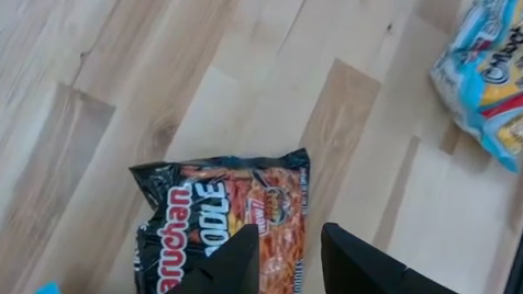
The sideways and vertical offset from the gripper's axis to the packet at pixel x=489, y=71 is 16.9 centimetres to the right and 4.1 centimetres up.
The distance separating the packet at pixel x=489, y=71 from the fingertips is 25.6 centimetres.
